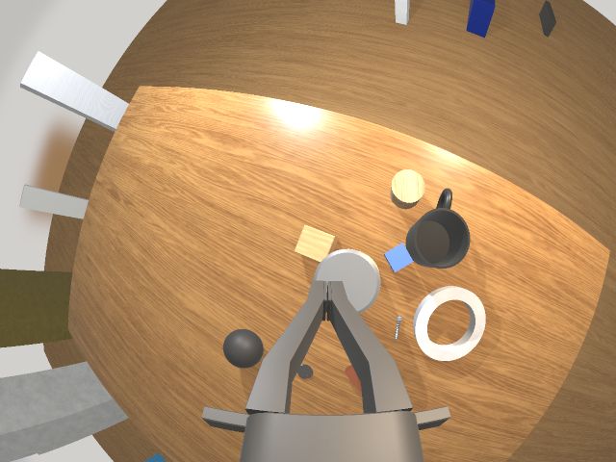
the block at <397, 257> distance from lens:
32.3 centimetres.
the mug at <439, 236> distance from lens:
33.3 centimetres.
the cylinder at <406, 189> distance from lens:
31.6 centimetres.
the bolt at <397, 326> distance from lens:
33.1 centimetres.
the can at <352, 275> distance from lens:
25.9 centimetres.
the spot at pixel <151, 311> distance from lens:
47.2 centimetres.
